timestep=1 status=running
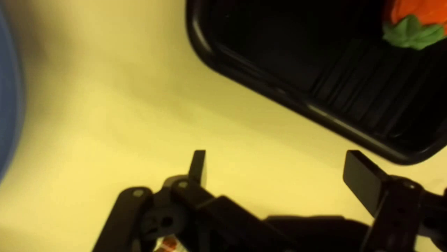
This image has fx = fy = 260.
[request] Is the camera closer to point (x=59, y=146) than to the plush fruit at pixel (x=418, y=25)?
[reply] no
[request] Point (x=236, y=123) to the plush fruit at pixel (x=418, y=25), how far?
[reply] ~139 millimetres
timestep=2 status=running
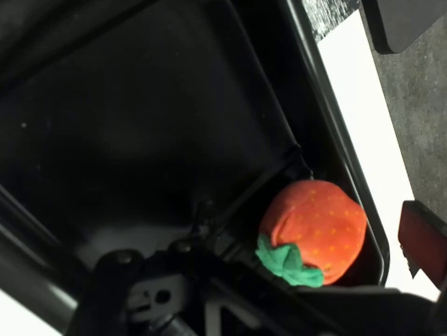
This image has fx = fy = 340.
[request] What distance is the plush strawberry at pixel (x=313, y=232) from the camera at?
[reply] ~156 millimetres
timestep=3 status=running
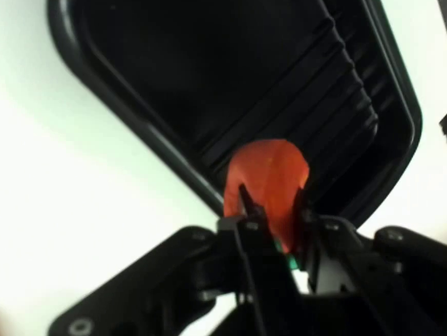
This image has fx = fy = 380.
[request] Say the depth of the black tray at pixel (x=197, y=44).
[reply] ~207 millimetres
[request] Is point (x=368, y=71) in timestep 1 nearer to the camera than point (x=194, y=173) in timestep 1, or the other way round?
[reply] point (x=194, y=173) in timestep 1
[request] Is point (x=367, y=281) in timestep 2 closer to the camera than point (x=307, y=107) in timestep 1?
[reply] no
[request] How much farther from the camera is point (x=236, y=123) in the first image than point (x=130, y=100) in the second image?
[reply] 68 millimetres
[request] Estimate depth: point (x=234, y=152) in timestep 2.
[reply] ~178 millimetres
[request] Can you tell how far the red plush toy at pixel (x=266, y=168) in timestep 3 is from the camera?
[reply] ~157 millimetres
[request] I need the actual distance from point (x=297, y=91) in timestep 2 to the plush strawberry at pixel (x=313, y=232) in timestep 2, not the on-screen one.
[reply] ~69 millimetres
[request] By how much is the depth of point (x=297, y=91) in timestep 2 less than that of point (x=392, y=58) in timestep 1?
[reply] 45 millimetres
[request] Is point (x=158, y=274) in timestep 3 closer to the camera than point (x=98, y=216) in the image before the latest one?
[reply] yes
